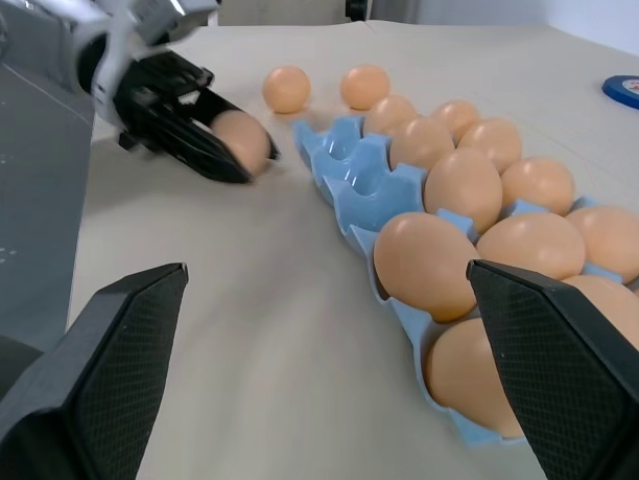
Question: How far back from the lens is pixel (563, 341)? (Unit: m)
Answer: 0.068 m

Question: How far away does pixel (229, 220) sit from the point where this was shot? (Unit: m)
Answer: 0.255 m

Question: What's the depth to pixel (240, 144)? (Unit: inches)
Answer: 10.7 in

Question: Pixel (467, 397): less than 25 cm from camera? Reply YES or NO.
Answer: YES

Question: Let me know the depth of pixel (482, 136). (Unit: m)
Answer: 0.269 m

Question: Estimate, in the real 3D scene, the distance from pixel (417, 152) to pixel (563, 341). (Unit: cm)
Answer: 19.5 cm

